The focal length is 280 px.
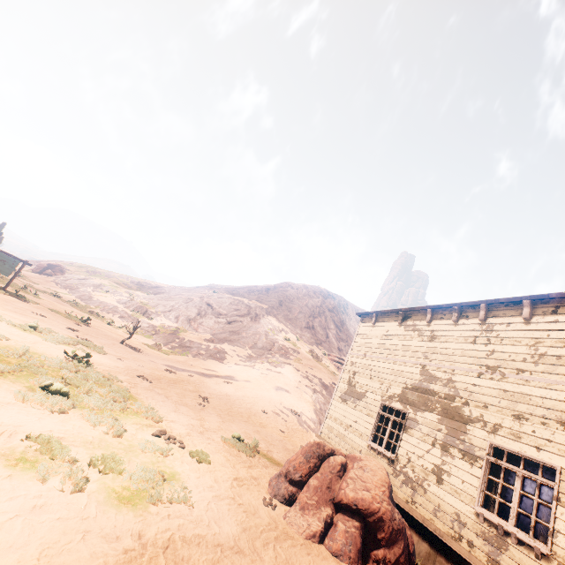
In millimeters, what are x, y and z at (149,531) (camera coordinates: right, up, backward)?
(-1874, -3517, -3984)

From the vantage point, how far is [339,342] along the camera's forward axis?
173 ft

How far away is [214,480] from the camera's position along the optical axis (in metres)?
6.38

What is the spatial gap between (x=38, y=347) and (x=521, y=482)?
14080 millimetres

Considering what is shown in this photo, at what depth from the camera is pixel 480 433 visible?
7.05m

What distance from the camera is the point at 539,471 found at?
19.0ft

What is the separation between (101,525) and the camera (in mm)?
3711

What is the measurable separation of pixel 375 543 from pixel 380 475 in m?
1.30

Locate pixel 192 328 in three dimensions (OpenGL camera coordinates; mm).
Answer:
(-11944, -6178, -37656)

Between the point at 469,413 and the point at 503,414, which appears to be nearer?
the point at 503,414

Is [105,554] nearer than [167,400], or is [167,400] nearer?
[105,554]

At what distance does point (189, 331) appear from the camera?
1326 inches

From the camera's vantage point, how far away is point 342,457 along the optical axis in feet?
24.3

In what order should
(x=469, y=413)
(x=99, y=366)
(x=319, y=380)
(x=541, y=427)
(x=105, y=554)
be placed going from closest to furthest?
(x=105, y=554), (x=541, y=427), (x=469, y=413), (x=99, y=366), (x=319, y=380)

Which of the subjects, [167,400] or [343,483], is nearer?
[343,483]

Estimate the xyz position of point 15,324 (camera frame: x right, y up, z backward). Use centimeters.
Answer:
(-1053, -165, -1114)

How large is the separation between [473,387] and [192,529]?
7.51m

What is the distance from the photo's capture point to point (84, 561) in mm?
3129

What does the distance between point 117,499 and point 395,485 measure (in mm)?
7624

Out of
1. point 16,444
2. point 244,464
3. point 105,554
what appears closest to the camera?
point 105,554

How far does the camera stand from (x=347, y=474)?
6.97 metres

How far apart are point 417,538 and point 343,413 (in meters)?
5.02

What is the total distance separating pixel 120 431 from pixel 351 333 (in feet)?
200
